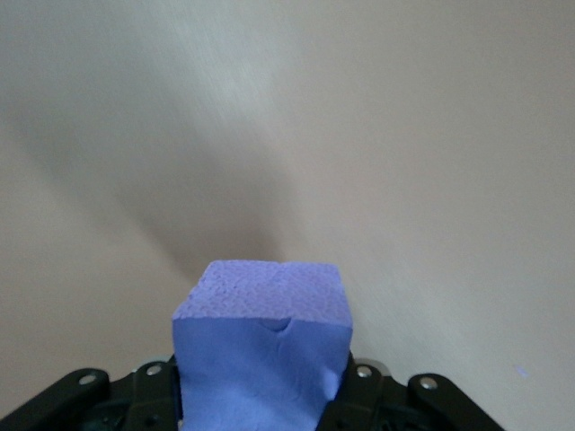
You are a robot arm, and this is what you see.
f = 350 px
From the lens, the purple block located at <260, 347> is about 11 cm away.
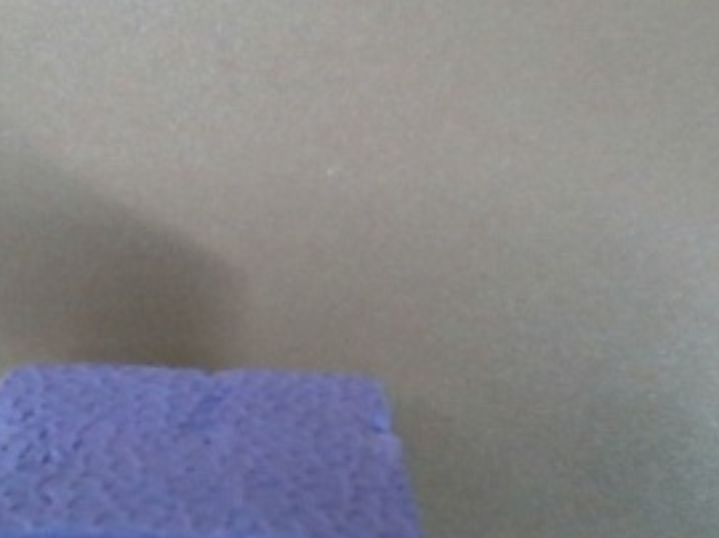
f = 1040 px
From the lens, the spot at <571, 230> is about 21 cm away.
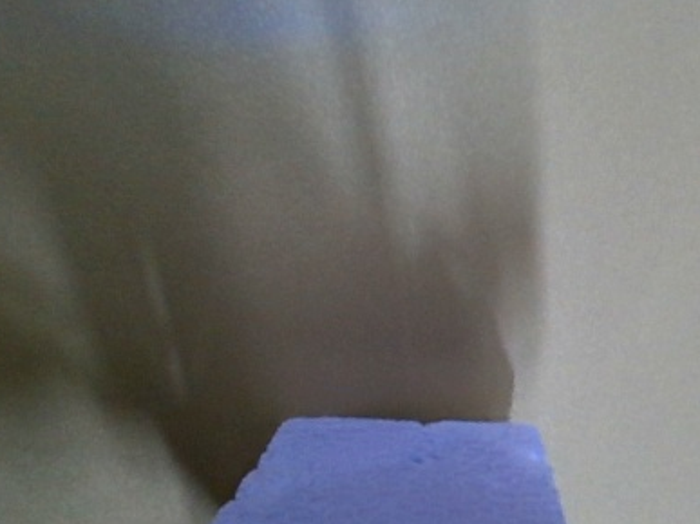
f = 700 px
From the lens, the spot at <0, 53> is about 13 cm away.
